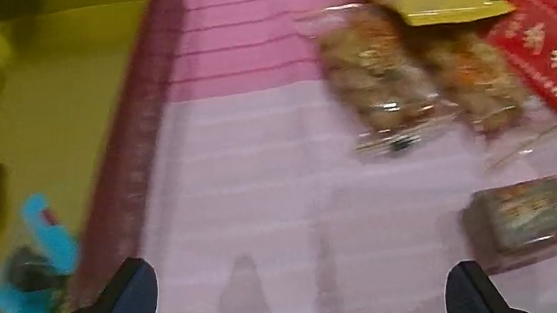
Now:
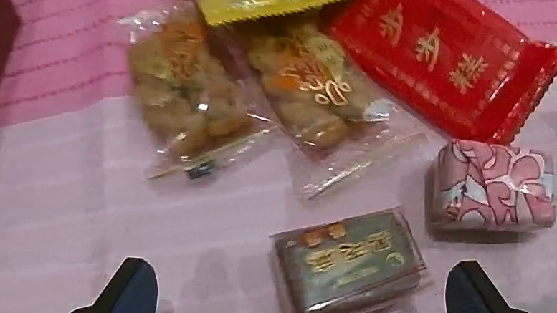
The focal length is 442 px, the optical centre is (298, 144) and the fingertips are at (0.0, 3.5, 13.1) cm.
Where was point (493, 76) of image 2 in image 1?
out of view
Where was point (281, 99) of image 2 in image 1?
[459, 91]
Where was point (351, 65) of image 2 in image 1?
[507, 68]
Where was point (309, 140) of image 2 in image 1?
[485, 123]
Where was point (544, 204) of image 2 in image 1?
out of view
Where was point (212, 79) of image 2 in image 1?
[406, 70]
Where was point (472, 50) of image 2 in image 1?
out of view
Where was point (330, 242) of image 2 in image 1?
[516, 198]
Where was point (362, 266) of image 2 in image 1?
[540, 215]
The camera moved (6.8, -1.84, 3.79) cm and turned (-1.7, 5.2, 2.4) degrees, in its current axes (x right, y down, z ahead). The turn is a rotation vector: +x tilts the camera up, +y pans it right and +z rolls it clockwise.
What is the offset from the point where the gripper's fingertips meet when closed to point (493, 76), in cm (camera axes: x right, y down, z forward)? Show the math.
Match in image 1: out of view, so can't triangulate
Depth ≈ 17.1 cm
Right of the camera ≈ 8.2 cm
Down from the camera ≈ -2.9 cm
Offset = (right, down, depth) - fingertips = (8.2, -2.9, 17.1) - (0.0, 3.5, 13.1) = (8.2, -6.4, 4.0) cm
Between the fingers? no
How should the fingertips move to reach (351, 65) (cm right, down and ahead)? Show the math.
Match in image 1: (507, 68)
Lens distortion: too large to triangulate
Depth ≈ 18.3 cm
Right of the camera = (x - centre x) × depth / focal length = (351 - 298) × 18.3 / 442 = 2.2 cm
Down from the camera = (y - centre y) × depth / focal length = (65 - 144) × 18.3 / 442 = -3.3 cm
Offset = (right, down, depth) - fingertips = (2.2, -3.3, 18.3) - (0.0, 3.5, 13.1) = (2.2, -6.8, 5.2) cm
Between the fingers? no
